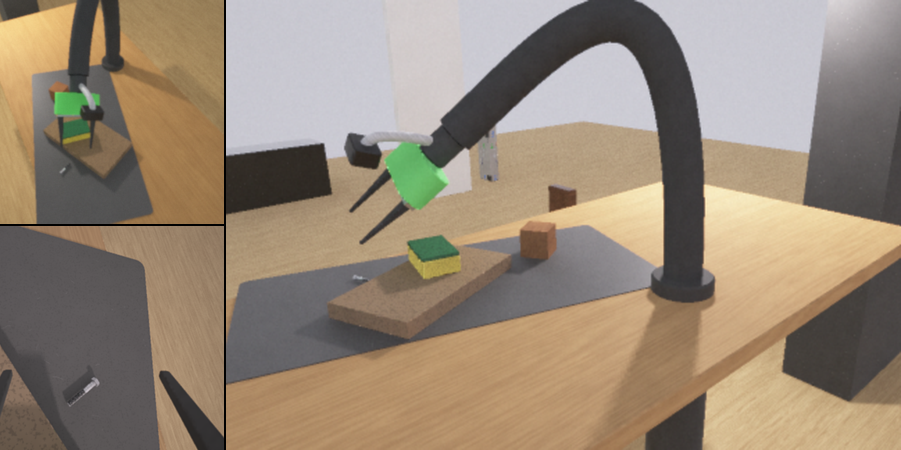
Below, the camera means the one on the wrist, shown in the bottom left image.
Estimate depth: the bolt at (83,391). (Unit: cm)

20.5 centimetres

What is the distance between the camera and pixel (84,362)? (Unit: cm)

22.0 centimetres

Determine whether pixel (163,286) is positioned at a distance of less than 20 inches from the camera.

no

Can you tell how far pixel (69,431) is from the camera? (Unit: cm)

19.6 centimetres

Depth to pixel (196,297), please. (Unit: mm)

1450 millimetres

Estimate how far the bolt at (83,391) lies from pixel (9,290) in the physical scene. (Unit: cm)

12.1 centimetres

